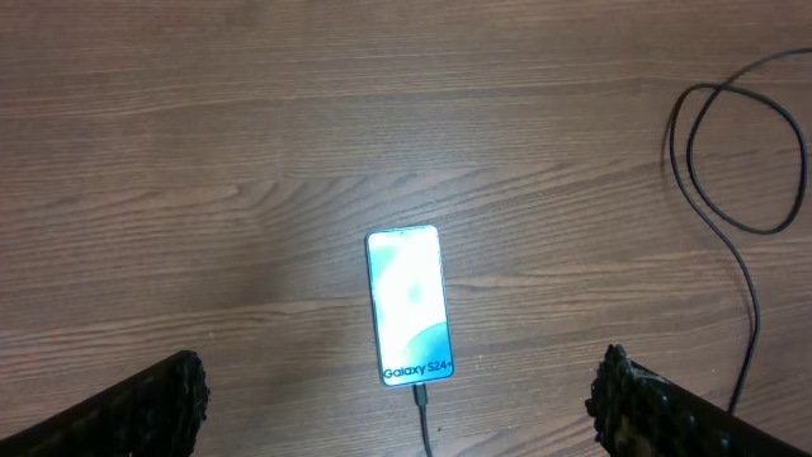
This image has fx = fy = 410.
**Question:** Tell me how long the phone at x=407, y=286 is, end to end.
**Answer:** 156 mm

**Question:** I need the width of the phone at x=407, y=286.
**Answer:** 74 mm

